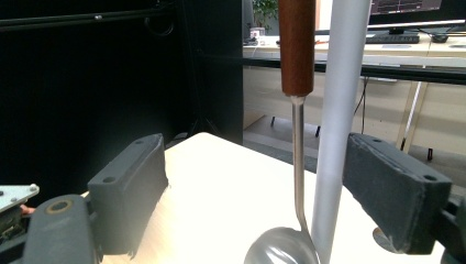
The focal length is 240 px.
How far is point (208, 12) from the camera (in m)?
1.313
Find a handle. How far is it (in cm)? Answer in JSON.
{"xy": [298, 56], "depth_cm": 11.9}
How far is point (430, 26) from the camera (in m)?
1.349
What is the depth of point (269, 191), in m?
0.494
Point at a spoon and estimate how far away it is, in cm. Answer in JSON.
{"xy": [284, 245], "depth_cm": 19.5}
